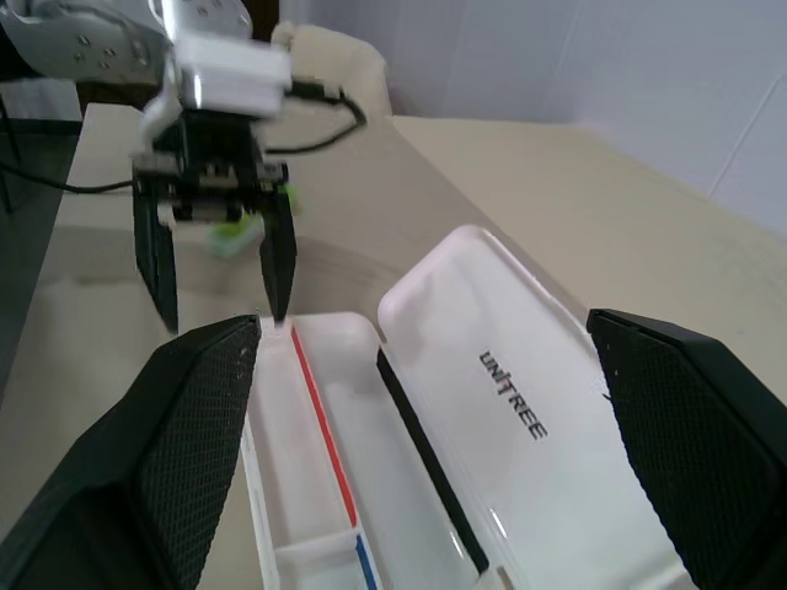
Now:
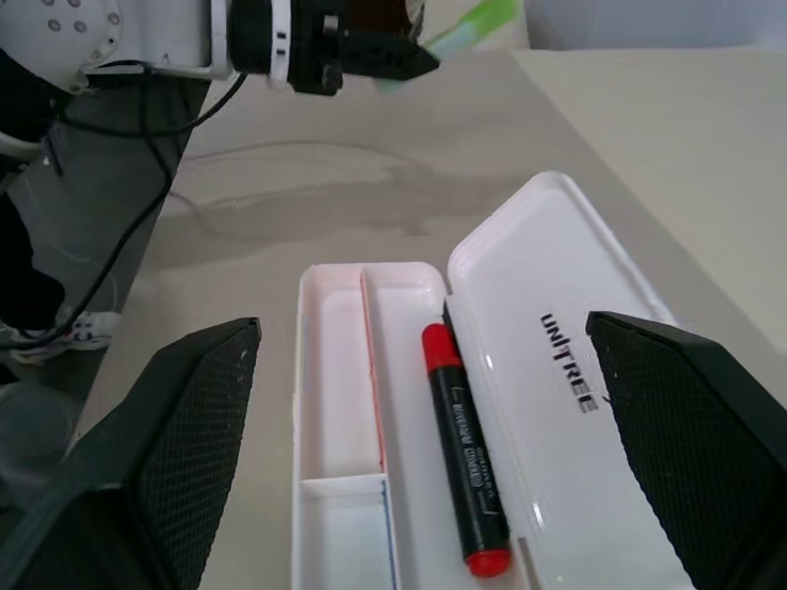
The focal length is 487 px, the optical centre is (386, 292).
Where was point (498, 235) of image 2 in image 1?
[425, 283]
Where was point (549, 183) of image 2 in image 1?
[469, 235]
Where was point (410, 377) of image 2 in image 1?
[358, 427]
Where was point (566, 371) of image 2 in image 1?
[512, 404]
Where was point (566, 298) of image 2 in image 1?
[499, 337]
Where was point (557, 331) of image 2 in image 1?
[497, 367]
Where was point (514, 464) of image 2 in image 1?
[476, 497]
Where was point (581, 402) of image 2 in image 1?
[531, 430]
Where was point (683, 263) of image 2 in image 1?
[565, 302]
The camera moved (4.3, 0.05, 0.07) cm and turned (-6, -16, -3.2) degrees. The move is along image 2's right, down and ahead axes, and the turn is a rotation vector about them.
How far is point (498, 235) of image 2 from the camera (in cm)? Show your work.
Match in image 1: (425, 283)
Lens distortion: small
Without the rotation = (425, 283) rotated by (6, 16, 3.2) degrees = (572, 235)
Disparity in x = 572 - 498 = 74 px
Pixels from centre = 572 - 386 = 186 px
Depth = (focal length × move right - pixels from centre × move ahead) / disparity = (487 × 4.3 - 186 × 0.07) / 74 = (2094.1 - 13.02) / 74 = 2081.08 / 74 = 28.1 cm
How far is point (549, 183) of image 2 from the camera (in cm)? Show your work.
Match in image 1: (469, 235)
Lens distortion: small
Without the rotation = (469, 235) rotated by (6, 16, 3.2) degrees = (628, 183)
Disparity in x = 628 - 549 = 79 px
Pixels from centre = 628 - 386 = 242 px
Depth = (focal length × move right - pixels from centre × move ahead) / disparity = (487 × 4.3 - 242 × 0.07) / 79 = (2094.1 - 16.94) / 79 = 2077.16 / 79 = 26.3 cm
